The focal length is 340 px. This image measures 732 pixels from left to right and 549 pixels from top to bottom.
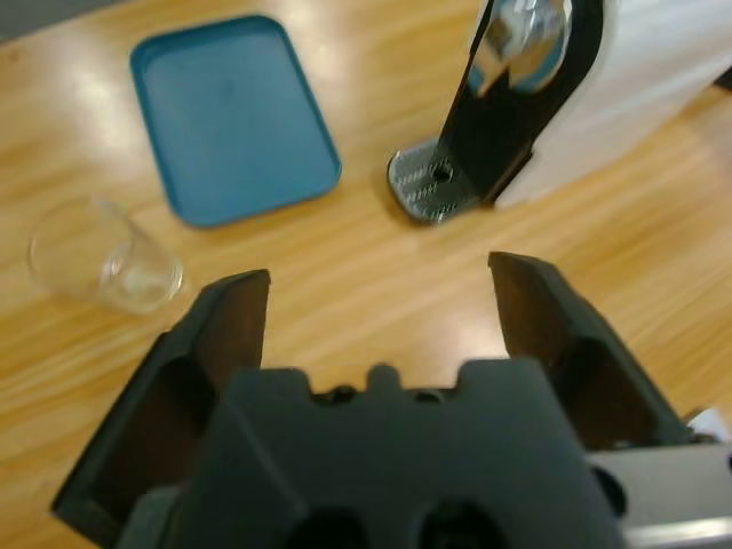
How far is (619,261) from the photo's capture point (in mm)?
363

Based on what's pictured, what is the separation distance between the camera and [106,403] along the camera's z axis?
283 mm

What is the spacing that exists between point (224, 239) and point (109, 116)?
18.4cm

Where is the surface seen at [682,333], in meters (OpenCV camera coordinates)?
(0.322, 0.038, 0.350)

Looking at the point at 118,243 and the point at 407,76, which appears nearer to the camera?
the point at 118,243

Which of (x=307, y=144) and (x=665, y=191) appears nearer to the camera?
(x=307, y=144)

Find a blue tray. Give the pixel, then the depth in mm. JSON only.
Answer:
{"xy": [228, 114], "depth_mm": 355}

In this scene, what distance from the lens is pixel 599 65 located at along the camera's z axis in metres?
0.18

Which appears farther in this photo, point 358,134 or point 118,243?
point 358,134

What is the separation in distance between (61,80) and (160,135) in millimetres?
133

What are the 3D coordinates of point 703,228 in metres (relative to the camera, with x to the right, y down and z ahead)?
(0.381, -0.079, 0.384)

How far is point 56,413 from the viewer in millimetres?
277

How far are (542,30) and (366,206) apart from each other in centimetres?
19.9

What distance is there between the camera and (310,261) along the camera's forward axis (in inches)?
12.98

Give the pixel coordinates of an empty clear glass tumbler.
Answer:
[103, 253]

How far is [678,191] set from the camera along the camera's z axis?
392 millimetres

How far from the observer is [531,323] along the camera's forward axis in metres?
0.10

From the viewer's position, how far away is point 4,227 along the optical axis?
307mm

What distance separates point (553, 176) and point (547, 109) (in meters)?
0.12
